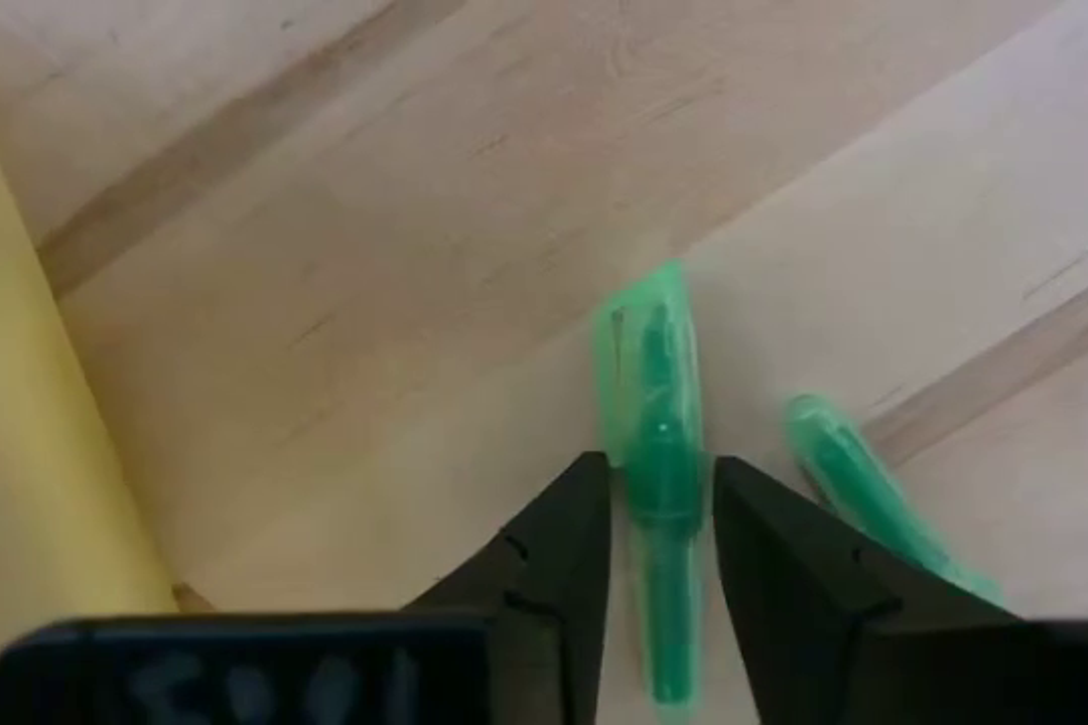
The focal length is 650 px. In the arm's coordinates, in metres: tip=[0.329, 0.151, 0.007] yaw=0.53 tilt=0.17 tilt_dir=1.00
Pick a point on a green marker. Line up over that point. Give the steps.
Green marker: at (651, 405)
Going straight down, the gripper lands at: (666, 482)
Gap right in the image ≈ -0.003 m
Gap up in the image ≈ 0.016 m
Image right, in the arm's axes = (cos(yaw), sin(yaw)) = (cos(0.53), sin(0.53)) = (0.863, 0.506)
Image up, in the arm's axes = (-sin(yaw), cos(yaw)) = (-0.506, 0.863)
Move = gap right · image right + gap up · image up = -0.003 · (0.863, 0.506) + 0.016 · (-0.506, 0.863) = (-0.011, 0.012) m
New position = tip + move = (0.329, 0.151) + (-0.011, 0.012) = (0.318, 0.163) m
Distance to move = √((-0.011)² + 0.012²) = 0.016 m
Already lined up (within 0.02 m)? 0.016 < 0.02, so yes
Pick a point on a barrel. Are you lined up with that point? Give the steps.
Barrel: at (659, 512)
Going straight down, the gripper lands at: (666, 482)
Gap right in the image ≈ -0.002 m
Gap up in the image ≈ -0.002 m
Image right, in the arm's axes = (cos(yaw), sin(yaw)) = (cos(0.53), sin(0.53)) = (0.863, 0.506)
Image up, in the arm's axes = (-sin(yaw), cos(yaw)) = (-0.506, 0.863)
Move = gap right · image right + gap up · image up = -0.002 · (0.863, 0.506) + (-0.002) · (-0.506, 0.863) = (-0.001, -0.003) m
New position = tip + move = (0.329, 0.151) + (-0.001, -0.003) = (0.328, 0.148) m
Distance to move = √((-0.001)² + (-0.003)²) = 0.003 m
Lined up (within 0.02 m)? 0.003 < 0.02, so yes
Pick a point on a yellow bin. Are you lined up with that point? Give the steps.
Yellow bin: at (17, 425)
Going straight down, the gripper lands at: (666, 482)
Gap right in the image ≈ -0.090 m
Gap up in the image ≈ 0.018 m
Image right, in the arm's axes = (cos(yaw), sin(yaw)) = (cos(0.53), sin(0.53)) = (0.863, 0.506)
Image up, in the arm's axes = (-sin(yaw), cos(yaw)) = (-0.506, 0.863)
Move = gap right · image right + gap up · image up = -0.090 · (0.863, 0.506) + 0.018 · (-0.506, 0.863) = (-0.087, -0.030) m
New position = tip + move = (0.329, 0.151) + (-0.087, -0.030) = (0.242, 0.121) m
Distance to move = √((-0.087)² + (-0.030)²) = 0.092 m
Lined up (within 0.02 m)? 0.092 ≥ 0.02, so no
